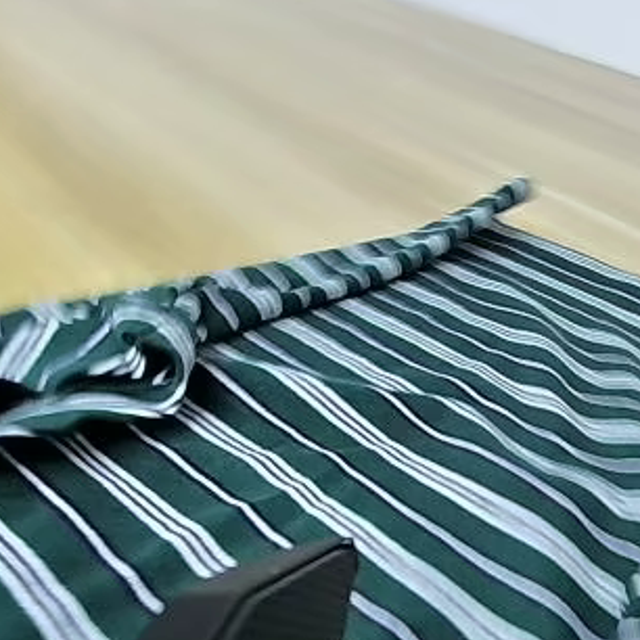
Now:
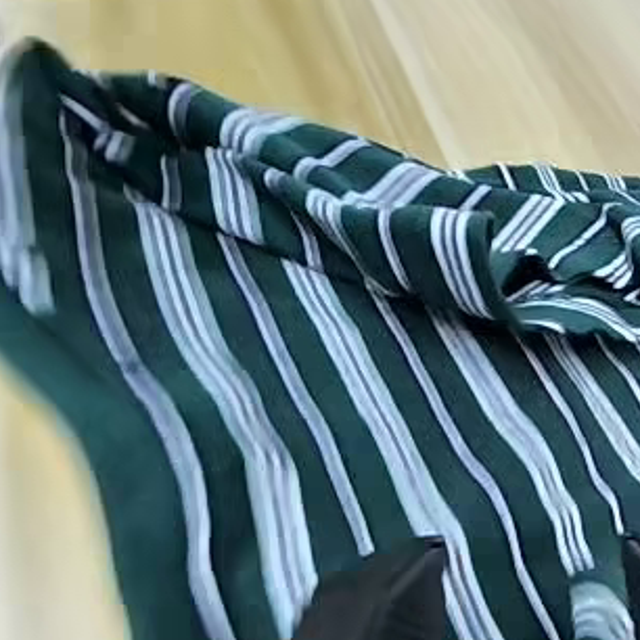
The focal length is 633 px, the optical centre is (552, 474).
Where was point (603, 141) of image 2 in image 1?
[154, 260]
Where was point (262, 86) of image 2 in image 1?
out of view
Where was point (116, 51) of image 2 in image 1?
out of view
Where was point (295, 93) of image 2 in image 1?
out of view
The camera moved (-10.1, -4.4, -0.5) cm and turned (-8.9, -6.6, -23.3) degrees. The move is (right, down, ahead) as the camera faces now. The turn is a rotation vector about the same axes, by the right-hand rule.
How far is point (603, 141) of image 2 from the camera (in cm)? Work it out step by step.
Match in image 1: (154, 260)
Lens distortion: small
Without the rotation = (154, 260) rotated by (8.9, 6.6, 23.3) degrees = (356, 28)
Shift in x = 356 − 603 = -247 px
Pixels from centre = 356 − 552 = -196 px
Depth = (focal length × move right − pixels from centre × move ahead) ÷ shift = (633 × (-10.1) − (-196) × (-0.5)) ÷ (-247) = (-6393.3 − 98) ÷ (-247) = -6491.3 ÷ (-247) = 26.3 cm
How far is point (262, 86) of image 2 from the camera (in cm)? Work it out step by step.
Match in image 1: out of view, so can't triangulate
Depth ≈ 21.4 cm
